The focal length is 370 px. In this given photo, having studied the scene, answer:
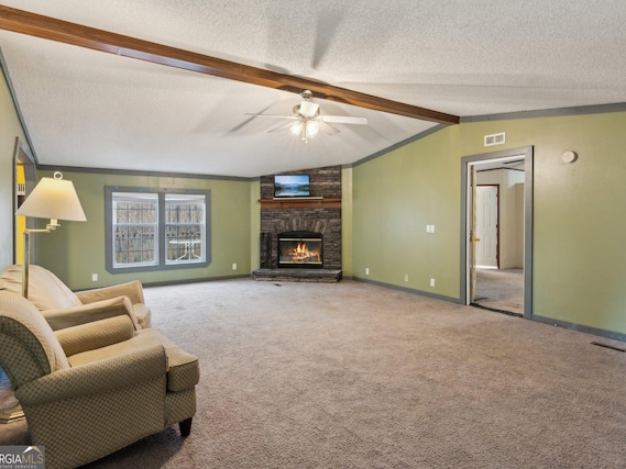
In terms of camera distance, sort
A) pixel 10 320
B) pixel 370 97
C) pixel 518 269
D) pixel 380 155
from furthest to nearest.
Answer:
pixel 518 269 → pixel 380 155 → pixel 370 97 → pixel 10 320

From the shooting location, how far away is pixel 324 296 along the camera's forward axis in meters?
6.08

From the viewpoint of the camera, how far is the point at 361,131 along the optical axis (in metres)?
5.64

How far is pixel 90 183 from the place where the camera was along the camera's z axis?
675 cm

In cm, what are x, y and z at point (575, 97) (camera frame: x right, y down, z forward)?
(274, -143, 374)

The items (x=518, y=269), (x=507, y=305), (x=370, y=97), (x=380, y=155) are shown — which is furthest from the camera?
(x=518, y=269)

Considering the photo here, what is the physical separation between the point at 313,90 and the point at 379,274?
4142 millimetres

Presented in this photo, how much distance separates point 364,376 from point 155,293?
4.72 metres

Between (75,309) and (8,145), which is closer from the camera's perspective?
(75,309)

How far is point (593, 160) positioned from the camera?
3942 millimetres

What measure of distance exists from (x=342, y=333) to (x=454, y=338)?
3.87 feet

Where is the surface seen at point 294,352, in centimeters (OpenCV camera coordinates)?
(-17, 111, 348)

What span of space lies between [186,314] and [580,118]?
5.34 m

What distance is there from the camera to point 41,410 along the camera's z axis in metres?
1.68

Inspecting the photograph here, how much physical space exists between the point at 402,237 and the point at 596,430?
14.6ft

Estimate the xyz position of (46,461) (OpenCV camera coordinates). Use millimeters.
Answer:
(-1202, 1031, 1718)

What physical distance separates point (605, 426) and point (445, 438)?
99 cm

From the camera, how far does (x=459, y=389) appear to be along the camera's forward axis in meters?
2.64

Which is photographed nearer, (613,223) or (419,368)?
(419,368)

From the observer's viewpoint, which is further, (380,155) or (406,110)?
(380,155)

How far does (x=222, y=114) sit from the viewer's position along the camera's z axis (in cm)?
451

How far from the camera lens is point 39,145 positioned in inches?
212

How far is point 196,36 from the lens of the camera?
277cm
